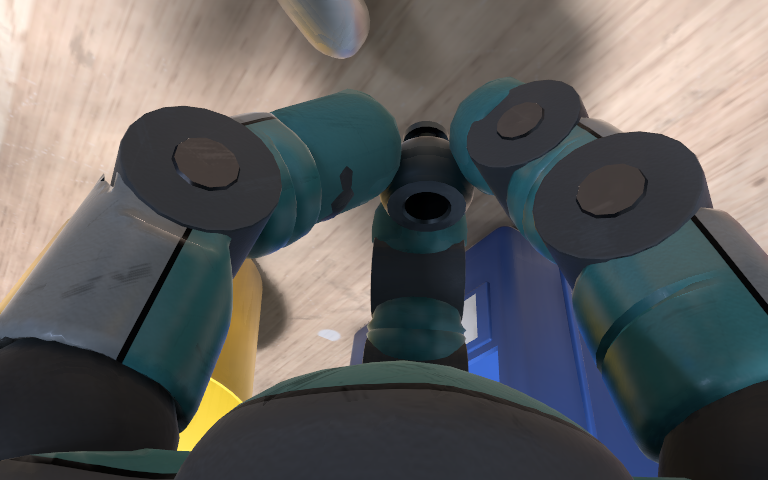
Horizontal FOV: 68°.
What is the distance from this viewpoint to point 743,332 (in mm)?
59

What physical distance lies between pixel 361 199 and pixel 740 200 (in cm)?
23.1

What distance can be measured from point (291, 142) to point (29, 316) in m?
0.046

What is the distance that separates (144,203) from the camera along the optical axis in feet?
0.241

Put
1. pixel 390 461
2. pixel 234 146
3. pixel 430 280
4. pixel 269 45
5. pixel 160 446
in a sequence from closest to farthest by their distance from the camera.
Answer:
pixel 390 461
pixel 160 446
pixel 234 146
pixel 430 280
pixel 269 45

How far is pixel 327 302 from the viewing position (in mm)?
354

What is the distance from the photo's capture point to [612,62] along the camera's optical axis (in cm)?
21.6

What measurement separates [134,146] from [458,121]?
60 millimetres

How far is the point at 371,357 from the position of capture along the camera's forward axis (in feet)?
0.406

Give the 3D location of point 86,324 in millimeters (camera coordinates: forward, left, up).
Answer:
(60, 31, -9)

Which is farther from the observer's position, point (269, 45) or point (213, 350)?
point (269, 45)

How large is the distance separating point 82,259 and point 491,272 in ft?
0.741

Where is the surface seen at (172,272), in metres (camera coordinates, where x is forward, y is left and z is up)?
(0.068, 0.025, -0.004)

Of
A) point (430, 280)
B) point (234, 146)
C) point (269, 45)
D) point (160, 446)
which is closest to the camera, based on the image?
point (160, 446)

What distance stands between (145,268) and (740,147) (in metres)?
0.255

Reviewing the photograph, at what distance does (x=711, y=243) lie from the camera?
0.221ft

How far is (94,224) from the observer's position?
70 millimetres

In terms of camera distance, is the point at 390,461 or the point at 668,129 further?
the point at 668,129

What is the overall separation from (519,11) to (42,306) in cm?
18.7

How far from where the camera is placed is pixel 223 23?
214 mm

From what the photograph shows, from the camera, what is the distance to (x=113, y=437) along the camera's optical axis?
0.186 feet

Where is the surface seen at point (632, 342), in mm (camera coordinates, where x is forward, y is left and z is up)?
(66, -29, -12)

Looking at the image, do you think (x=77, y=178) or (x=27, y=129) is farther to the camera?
(x=77, y=178)
